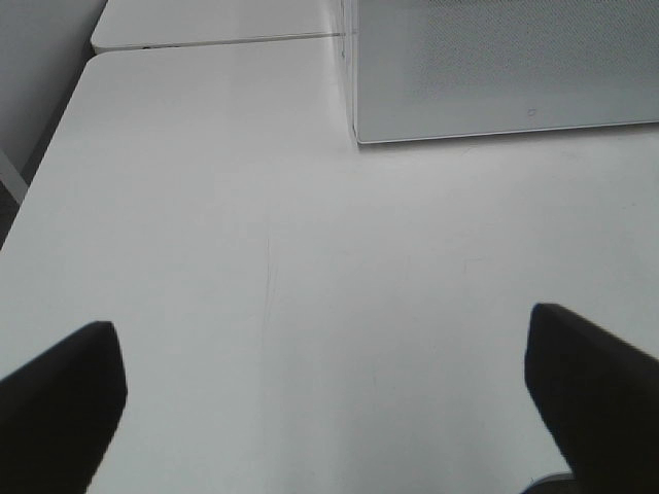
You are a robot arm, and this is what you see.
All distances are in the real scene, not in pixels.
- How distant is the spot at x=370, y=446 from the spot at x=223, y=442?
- 0.103 meters
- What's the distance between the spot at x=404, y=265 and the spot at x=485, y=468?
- Best guess: 0.173 meters.
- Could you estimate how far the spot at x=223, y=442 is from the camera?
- Its depth is about 0.362 meters.
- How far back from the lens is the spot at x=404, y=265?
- That's 0.453 meters.
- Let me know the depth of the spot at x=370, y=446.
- It's 0.355 meters away.
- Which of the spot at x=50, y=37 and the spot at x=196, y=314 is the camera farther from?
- My answer is the spot at x=50, y=37.
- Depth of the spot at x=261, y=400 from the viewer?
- About 0.380 meters.
